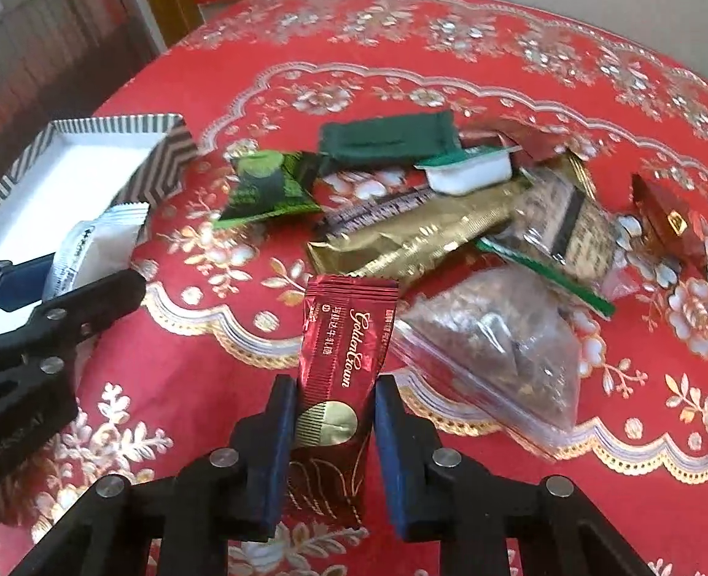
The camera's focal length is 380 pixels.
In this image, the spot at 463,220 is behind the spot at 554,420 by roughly 4.3 centimetres.
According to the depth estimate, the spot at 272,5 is 45.3 centimetres from the camera.
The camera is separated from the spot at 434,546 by 13.2 centimetres.
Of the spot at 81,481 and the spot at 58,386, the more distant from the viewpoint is the spot at 81,481.
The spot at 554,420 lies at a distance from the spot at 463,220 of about 10.0 centimetres.
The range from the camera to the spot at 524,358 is 13.7 centimetres.
